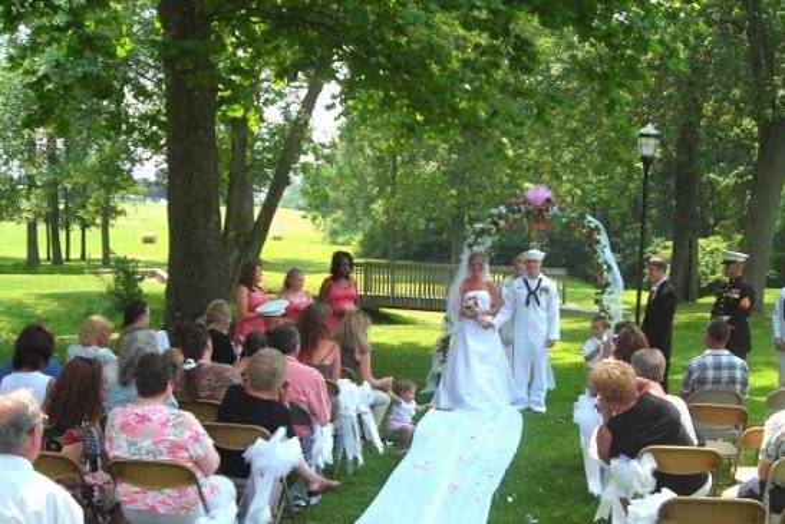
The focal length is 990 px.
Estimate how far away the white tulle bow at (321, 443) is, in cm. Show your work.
Edge pixels: (322, 425), (321, 470)
Actual size ≈ 34.5 cm
Size in pixels = √((322 − 321)² + (470 − 425)²) = 45 px
Distance from the camera = focal length × actual size ÷ size in pixels = 990 × 34.5 ÷ 45 = 759.0 cm
